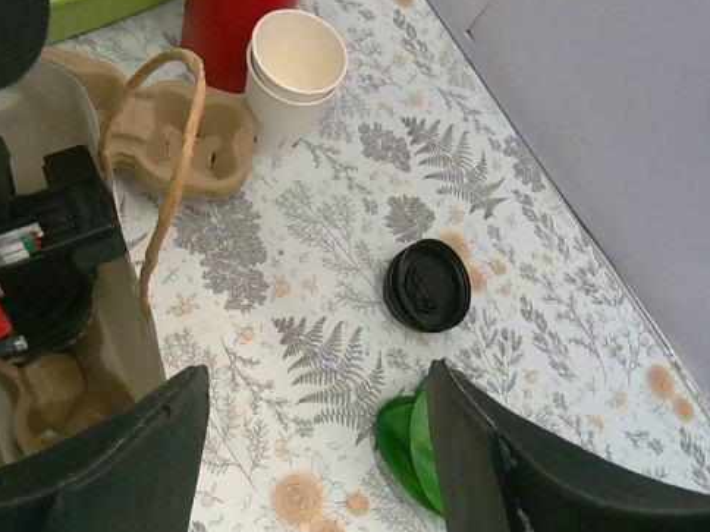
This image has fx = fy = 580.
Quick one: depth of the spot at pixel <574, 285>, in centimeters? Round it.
69
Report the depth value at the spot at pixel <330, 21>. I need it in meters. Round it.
0.71
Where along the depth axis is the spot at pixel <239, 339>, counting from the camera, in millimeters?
524
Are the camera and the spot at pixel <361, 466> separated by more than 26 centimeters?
Yes
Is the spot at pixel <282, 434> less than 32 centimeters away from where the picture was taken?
No
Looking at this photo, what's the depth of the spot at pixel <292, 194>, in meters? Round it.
0.60
